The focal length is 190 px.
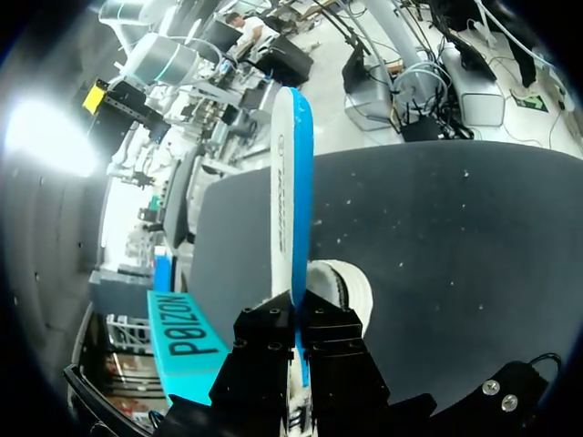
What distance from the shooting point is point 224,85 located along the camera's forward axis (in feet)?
5.108

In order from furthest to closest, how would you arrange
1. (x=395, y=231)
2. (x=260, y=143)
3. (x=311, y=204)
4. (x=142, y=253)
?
(x=142, y=253), (x=260, y=143), (x=311, y=204), (x=395, y=231)

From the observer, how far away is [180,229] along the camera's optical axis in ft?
3.476

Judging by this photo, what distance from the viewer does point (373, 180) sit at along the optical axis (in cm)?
18.3

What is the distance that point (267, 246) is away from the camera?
0.287m

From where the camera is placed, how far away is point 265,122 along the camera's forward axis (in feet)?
5.673

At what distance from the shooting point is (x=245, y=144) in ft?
6.692

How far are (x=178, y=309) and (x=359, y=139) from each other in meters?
1.210

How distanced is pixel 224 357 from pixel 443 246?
39.6 centimetres

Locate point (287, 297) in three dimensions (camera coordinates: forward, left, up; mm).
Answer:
(102, 5, -41)

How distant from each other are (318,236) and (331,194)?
51 millimetres

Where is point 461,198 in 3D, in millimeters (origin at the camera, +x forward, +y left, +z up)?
(117, -138, 22)

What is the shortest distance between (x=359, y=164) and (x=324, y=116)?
52.85 inches

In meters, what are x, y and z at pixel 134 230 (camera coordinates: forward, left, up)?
(3.617, 4.165, -0.179)

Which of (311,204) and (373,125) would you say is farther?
(373,125)

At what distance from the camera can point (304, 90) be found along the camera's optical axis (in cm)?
157.1

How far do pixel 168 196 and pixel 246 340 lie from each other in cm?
277.9

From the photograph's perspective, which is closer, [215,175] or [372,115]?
[372,115]

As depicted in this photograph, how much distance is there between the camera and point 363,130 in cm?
90.2

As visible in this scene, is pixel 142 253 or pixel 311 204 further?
pixel 142 253

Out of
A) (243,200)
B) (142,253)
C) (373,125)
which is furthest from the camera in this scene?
(142,253)

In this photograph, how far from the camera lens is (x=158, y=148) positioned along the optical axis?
293.8 cm

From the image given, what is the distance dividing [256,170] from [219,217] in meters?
0.172
